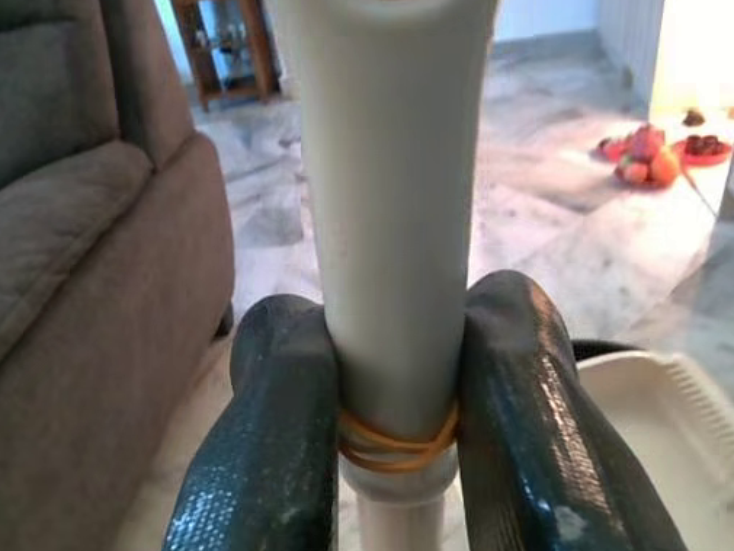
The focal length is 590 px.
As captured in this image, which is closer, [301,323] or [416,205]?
[416,205]

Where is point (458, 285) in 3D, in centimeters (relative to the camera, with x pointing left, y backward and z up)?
(-1.2, -8.0, -0.1)

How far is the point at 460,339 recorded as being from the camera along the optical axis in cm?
8.5

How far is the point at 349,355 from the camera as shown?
3.30 inches

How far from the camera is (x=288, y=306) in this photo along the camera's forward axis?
0.339 feet

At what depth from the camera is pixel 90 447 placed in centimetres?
78.3

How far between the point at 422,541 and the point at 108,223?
0.85 meters

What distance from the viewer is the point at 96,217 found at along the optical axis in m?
0.84

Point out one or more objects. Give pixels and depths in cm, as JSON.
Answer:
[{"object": "broom handle", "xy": [393, 233], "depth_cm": 7.0}]

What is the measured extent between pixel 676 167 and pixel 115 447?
1.56 meters

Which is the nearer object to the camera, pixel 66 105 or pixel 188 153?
pixel 66 105

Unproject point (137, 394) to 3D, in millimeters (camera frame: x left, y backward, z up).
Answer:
(349, -890, -181)

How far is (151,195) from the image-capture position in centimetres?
97.4

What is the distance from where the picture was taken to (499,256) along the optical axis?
151.9 centimetres

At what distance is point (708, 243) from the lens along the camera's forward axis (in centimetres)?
142.9

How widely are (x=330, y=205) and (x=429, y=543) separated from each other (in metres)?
0.08

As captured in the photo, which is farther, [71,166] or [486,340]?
[71,166]

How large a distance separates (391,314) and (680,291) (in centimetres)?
139.8
